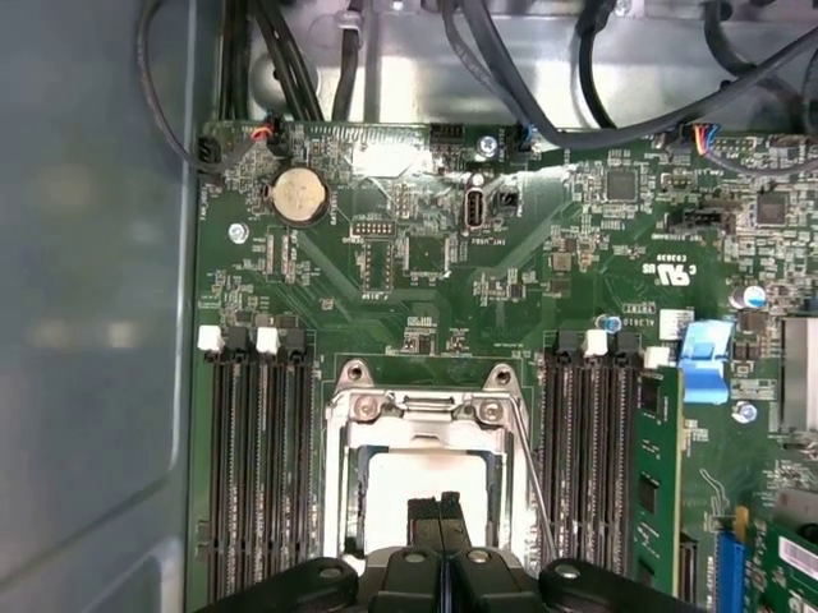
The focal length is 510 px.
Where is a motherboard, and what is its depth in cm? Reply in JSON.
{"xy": [473, 312], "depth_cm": 19.3}
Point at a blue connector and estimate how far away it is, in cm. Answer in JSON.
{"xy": [706, 345], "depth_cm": 18.6}
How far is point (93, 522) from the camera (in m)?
0.139
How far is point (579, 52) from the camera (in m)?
0.204
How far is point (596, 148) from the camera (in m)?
0.194
